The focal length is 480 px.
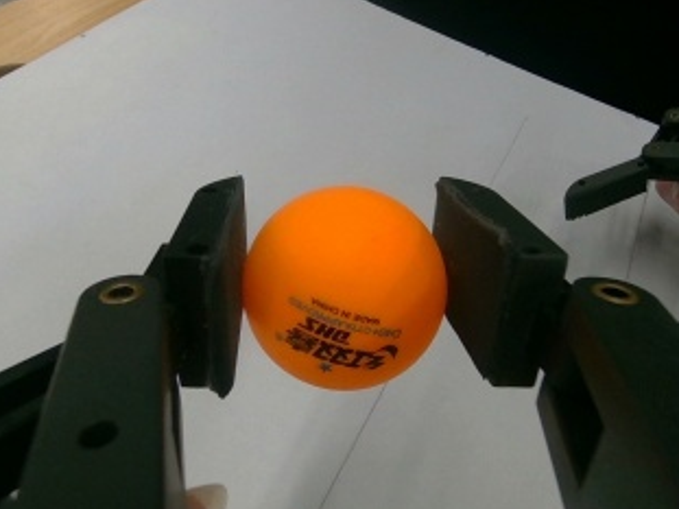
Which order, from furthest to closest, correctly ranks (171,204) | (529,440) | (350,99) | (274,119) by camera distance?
1. (350,99)
2. (274,119)
3. (171,204)
4. (529,440)

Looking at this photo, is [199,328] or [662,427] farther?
[199,328]

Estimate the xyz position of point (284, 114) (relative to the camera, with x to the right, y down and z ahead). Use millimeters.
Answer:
(-37, -94, 317)

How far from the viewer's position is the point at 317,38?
1.240 feet

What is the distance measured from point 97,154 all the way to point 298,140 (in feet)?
0.398

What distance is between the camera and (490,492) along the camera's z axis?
202mm

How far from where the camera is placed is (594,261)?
29.1cm

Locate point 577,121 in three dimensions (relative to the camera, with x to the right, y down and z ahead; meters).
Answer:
(0.181, -0.102, 0.373)

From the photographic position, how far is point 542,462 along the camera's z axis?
8.42 inches

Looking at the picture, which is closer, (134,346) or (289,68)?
(134,346)

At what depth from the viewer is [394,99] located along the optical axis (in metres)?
0.348

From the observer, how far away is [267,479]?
7.37 inches

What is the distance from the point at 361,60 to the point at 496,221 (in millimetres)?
314

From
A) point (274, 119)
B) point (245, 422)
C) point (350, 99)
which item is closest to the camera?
point (245, 422)

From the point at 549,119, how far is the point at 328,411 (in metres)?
0.286

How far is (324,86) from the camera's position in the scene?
343mm

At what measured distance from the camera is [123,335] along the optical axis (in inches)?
2.59

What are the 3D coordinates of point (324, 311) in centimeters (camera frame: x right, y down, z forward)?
(-0.3, 1.1, 9.2)

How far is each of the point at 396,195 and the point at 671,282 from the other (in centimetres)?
17.1

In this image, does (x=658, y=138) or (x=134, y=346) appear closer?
(x=134, y=346)

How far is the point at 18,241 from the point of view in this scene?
227 millimetres

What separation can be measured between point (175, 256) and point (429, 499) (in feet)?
0.546

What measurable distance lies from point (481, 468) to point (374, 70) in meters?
0.283
